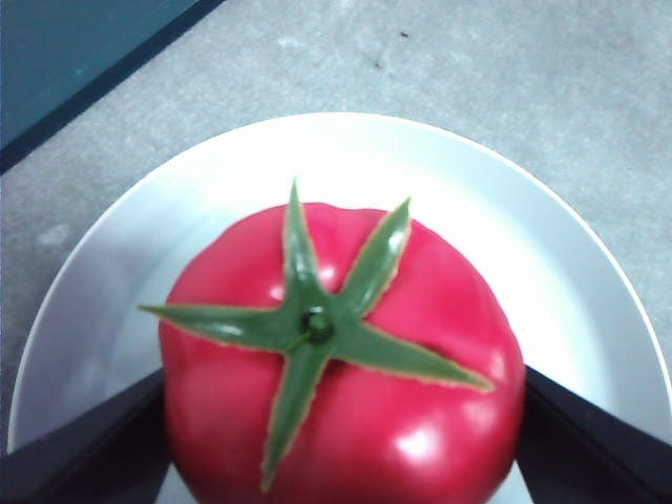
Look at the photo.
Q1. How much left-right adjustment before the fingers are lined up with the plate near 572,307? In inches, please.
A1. Approximately 3.1 in to the right.

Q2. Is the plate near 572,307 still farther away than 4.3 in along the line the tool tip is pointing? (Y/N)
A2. N.

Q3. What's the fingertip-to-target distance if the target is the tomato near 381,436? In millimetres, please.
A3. The tomato near 381,436 is 50 mm away.

